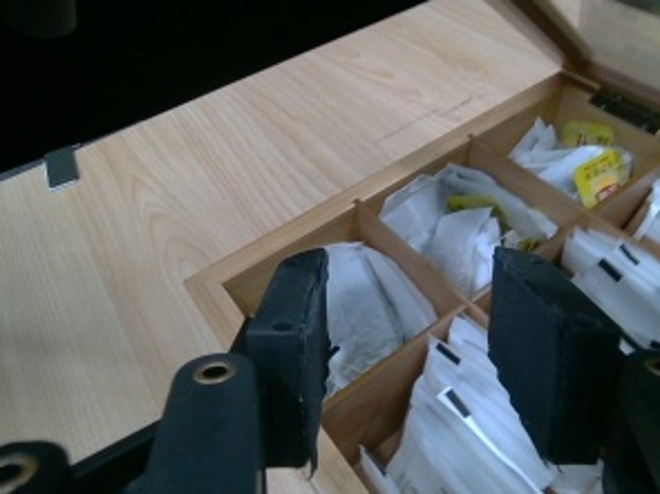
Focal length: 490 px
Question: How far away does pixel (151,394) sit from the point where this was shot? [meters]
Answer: roughly 0.253 m

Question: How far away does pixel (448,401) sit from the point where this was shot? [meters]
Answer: roughly 0.157 m

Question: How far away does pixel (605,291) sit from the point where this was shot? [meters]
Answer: roughly 0.170 m

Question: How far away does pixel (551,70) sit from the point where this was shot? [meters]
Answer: roughly 0.392 m

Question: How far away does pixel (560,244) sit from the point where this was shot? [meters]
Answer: roughly 0.191 m

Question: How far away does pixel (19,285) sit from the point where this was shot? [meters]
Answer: roughly 0.316 m

